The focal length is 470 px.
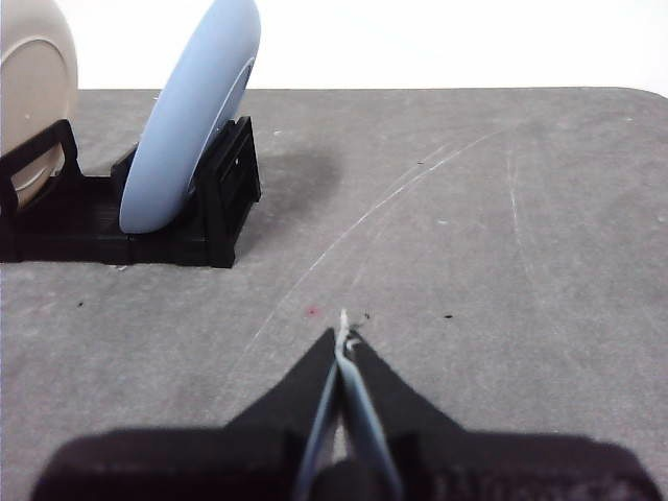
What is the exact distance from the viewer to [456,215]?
1.357 feet

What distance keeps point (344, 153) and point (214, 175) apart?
0.239 meters

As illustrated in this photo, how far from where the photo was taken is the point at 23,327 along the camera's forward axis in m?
0.303

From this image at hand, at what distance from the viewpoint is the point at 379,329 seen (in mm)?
299

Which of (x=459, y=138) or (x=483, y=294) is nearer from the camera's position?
(x=483, y=294)

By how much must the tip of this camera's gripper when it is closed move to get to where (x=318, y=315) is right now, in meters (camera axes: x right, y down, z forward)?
(-0.015, 0.018, 0.176)

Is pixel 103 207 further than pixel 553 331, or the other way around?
pixel 103 207

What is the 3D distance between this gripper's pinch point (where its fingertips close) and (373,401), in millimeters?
46

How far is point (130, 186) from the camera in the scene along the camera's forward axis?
0.281 meters

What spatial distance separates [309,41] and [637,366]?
0.604 m

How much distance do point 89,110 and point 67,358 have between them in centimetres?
50.4

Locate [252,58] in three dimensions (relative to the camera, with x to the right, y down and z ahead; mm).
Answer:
(-62, -130, 323)

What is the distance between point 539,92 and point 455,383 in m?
0.594

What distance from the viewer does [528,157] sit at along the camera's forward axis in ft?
1.684

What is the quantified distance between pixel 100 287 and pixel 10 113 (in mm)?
139

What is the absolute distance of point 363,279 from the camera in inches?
13.48

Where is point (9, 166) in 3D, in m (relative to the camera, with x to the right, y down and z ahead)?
(-0.246, -0.061, 0.349)

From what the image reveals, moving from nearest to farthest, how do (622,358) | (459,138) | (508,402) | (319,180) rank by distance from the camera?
(508,402) → (622,358) → (319,180) → (459,138)

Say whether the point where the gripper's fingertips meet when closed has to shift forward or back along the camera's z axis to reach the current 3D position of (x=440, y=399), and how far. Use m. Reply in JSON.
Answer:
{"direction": "forward", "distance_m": 0.121}

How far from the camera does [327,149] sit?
54.0 centimetres

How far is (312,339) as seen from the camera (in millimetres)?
293

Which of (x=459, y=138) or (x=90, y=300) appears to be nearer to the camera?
(x=90, y=300)

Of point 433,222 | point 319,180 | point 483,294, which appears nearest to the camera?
point 483,294

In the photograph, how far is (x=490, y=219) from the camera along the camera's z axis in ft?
1.336

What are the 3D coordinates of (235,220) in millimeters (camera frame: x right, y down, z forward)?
(-86, -23, 378)

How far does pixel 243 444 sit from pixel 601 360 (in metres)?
0.276

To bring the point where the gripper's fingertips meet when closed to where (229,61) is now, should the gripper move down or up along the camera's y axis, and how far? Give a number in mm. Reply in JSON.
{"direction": "up", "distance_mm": 139}
